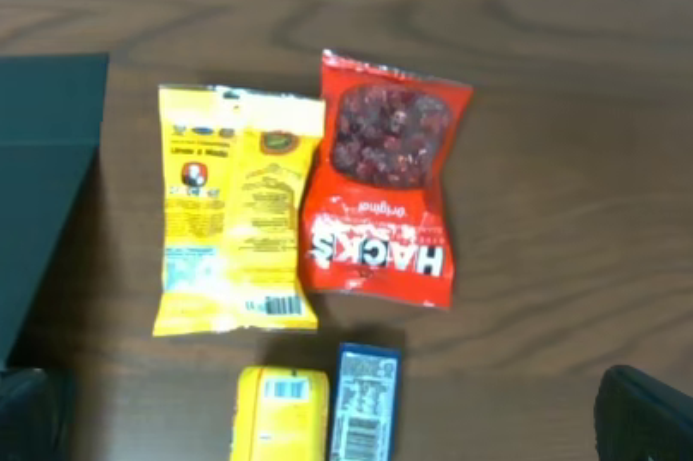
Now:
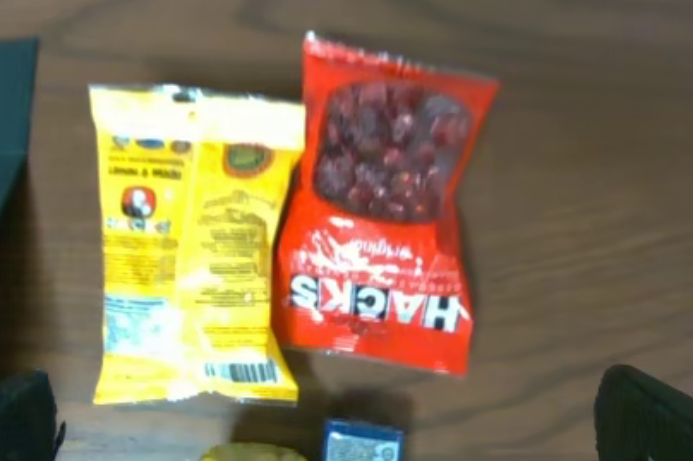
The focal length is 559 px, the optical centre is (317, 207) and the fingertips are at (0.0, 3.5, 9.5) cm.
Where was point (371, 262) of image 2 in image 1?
[375, 220]
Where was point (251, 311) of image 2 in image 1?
[283, 255]
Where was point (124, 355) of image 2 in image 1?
[181, 293]
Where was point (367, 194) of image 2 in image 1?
[372, 168]
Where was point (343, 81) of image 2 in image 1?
[353, 85]
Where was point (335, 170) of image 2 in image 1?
[346, 152]
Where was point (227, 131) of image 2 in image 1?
[263, 122]
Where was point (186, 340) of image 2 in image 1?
[230, 278]
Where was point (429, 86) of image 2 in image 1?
[419, 90]
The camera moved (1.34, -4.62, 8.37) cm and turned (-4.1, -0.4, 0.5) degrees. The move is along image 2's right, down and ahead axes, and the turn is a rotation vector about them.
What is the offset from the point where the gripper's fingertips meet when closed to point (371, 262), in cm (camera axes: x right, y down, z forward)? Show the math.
Match in image 1: (375, 220)
Lens distortion: small
Corrected for the turn = (375, 220) rotated by (4.1, 0.4, -0.5) degrees = (379, 179)
Parallax in y = 179 - 262 = -83 px
Pixels from centre = 179 - 207 = -28 px
Depth = (focal length · move down - pixels from centre · move ahead) / parallax = (559 · (-4.62) - (-28) · 8.37) / (-83) = (-2582.58 - (-234.36)) / (-83) = -2348.22 / (-83) = 28.3 cm
Right of the camera = (x - centre x) · depth / focal length = (371 - 317) · 28.3 / 559 = 2.7 cm
Down from the camera = (y - centre y) · depth / focal length = (262 - 207) · 28.3 / 559 = 2.8 cm
Offset = (right, down, depth) - fingertips = (2.7, 2.8, 28.3) - (0.0, 3.5, 9.5) = (2.7, -0.7, 18.8) cm
Between the fingers? no
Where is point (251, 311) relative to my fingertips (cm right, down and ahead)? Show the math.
Match in image 1: (283, 255)
Lens distortion: small
Corrected for the turn = (283, 255) rotated by (4.1, 0.4, -0.5) degrees = (287, 215)
Parallax in y = 215 - 311 = -96 px
Pixels from centre = 215 - 207 = 8 px
Depth = (focal length · move down - pixels from centre · move ahead) / parallax = (559 · (-4.62) - 8 · 8.37) / (-96) = (-2582.58 - 66.96) / (-96) = -2649.54 / (-96) = 27.6 cm
Right of the camera = (x - centre x) · depth / focal length = (251 - 317) · 27.6 / 559 = -3.3 cm
Down from the camera = (y - centre y) · depth / focal length = (311 - 207) · 27.6 / 559 = 5.1 cm
Offset = (right, down, depth) - fingertips = (-3.3, 5.1, 27.6) - (0.0, 3.5, 9.5) = (-3.3, 1.6, 18.1) cm
Between the fingers? no
